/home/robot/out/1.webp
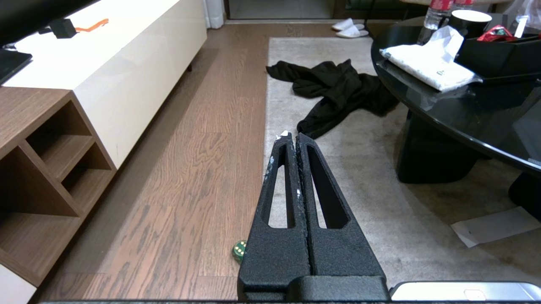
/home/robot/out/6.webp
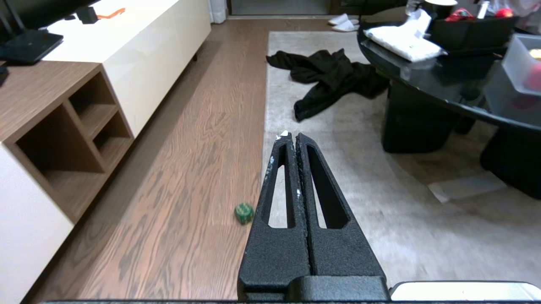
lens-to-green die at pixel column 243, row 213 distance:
84.7 cm.
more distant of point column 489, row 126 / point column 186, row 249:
Point column 489, row 126.
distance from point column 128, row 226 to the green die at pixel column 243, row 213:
37.0 cm.
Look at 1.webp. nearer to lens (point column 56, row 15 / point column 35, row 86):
Point column 35, row 86.
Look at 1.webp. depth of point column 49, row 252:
66.1 cm.
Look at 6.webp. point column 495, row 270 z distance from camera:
73.8 cm.
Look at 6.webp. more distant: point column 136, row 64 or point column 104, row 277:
Point column 136, row 64.
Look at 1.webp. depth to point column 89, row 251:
80.2 cm.
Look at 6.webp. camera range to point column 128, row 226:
86.6 cm.
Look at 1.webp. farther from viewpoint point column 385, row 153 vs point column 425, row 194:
Point column 385, row 153.
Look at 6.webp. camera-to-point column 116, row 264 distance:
77.5 cm.
